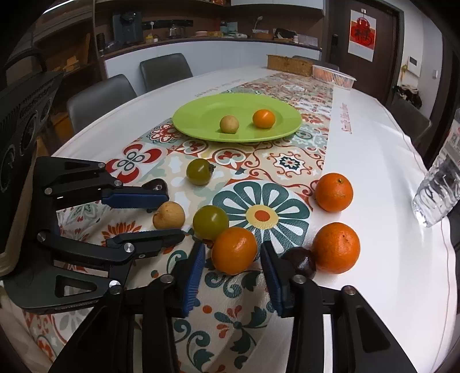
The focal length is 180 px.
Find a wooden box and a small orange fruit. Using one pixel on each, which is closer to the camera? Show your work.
Wooden box: at (302, 67), depth ~ 71.2 cm
Small orange fruit: at (233, 253), depth ~ 10.8 cm
Depths: 10.8 < 71.2
Closer: small orange fruit
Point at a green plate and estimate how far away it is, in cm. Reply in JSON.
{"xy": [198, 118], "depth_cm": 28.4}
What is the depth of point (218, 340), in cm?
8.9
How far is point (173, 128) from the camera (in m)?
0.278
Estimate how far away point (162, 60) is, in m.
0.820
